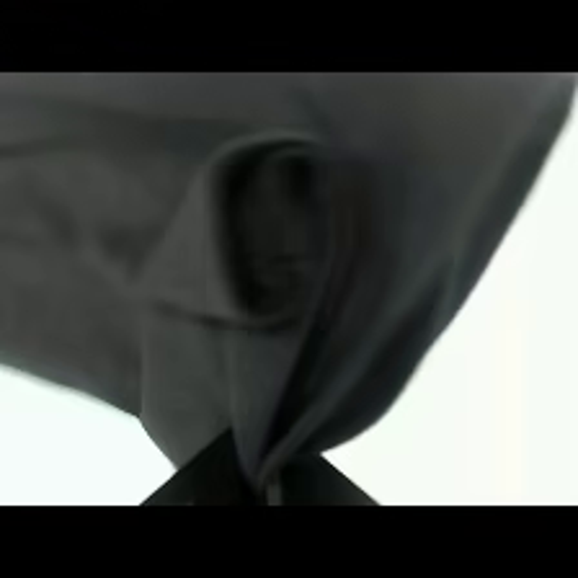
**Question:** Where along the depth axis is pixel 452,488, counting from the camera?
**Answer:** about 22.1 centimetres

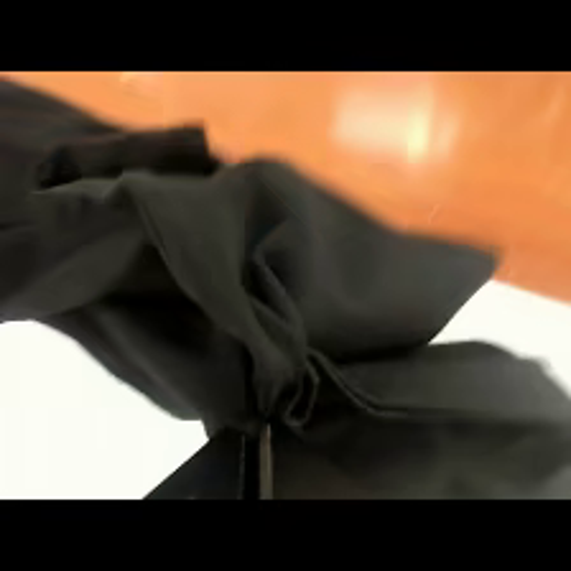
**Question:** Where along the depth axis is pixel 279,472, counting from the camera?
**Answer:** about 14.7 centimetres

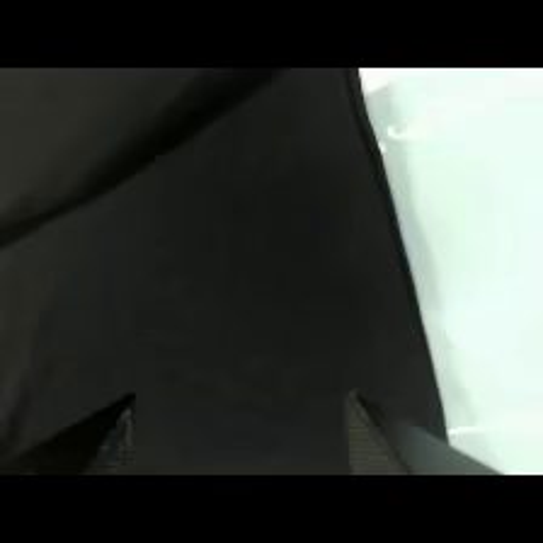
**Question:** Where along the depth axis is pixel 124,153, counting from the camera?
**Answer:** about 26.0 centimetres

